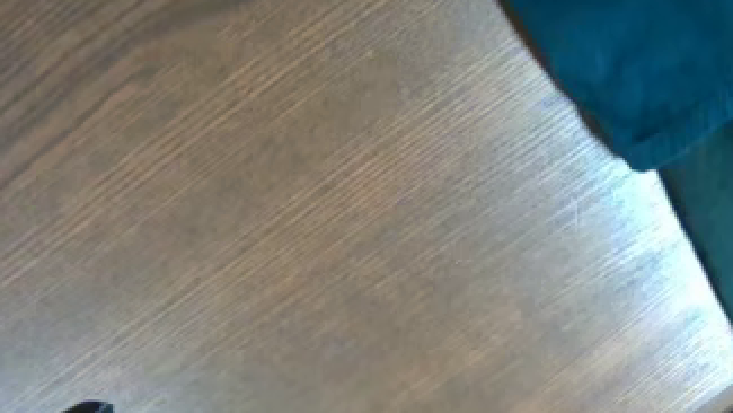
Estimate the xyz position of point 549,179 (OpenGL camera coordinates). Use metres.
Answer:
(0.077, 0.011, -0.302)

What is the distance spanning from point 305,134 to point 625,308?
171mm

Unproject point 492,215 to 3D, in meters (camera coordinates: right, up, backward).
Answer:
(0.054, -0.004, -0.306)

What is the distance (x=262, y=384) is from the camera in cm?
32.8

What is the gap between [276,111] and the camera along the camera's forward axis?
0.912 ft

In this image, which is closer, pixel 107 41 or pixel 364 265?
pixel 107 41

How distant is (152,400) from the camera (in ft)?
1.065

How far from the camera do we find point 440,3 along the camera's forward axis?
0.877ft

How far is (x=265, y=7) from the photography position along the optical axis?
0.262 m

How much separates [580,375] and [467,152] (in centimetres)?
13.3

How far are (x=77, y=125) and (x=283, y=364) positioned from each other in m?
0.128

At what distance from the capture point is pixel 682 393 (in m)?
0.362

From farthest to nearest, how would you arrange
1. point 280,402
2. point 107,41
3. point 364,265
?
point 280,402
point 364,265
point 107,41

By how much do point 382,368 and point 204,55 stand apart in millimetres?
156

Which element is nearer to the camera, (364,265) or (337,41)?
(337,41)

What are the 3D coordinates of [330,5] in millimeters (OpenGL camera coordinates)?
(-12, 72, -264)

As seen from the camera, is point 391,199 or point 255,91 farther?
point 391,199

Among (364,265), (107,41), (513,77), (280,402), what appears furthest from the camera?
(280,402)

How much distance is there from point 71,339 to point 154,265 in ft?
0.151

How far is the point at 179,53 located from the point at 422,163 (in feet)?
0.326

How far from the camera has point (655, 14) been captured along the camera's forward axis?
0.860 ft

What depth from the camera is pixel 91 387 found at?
0.319 meters

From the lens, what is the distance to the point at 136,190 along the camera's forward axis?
0.285 m
